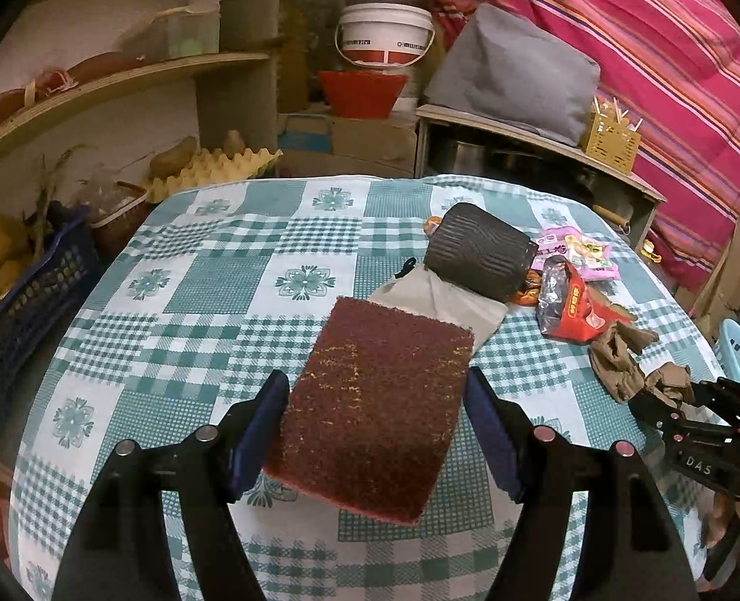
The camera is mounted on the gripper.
Question: Need to know if the point at 344,55 is further from the camera than the point at 141,243.
Answer: Yes.

Question: camera to the point at 204,316 longer than camera to the point at 558,203?
Answer: No.

Question: Find the depth of the point at 305,56. (in inches) Number only.
Answer: 26.9

Question: Using depth, how far is the point at 305,56 from the point at 299,171? (in inches) Number only.
Answer: 16.3

Question: Let me know the depth of the point at 299,171. (in inches) Number only.
Answer: 28.2

Question: The point at 124,192 — depth? (in inches) Number only.
Answer: 15.1

